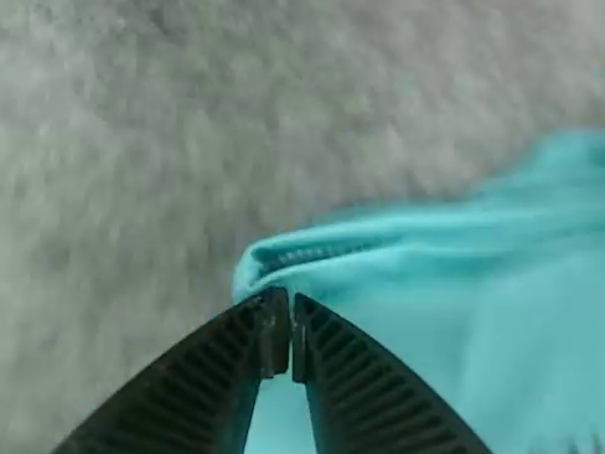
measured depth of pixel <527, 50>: 13.8 centimeters.
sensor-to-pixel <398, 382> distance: 10.0 centimeters.
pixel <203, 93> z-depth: 13.9 centimeters.
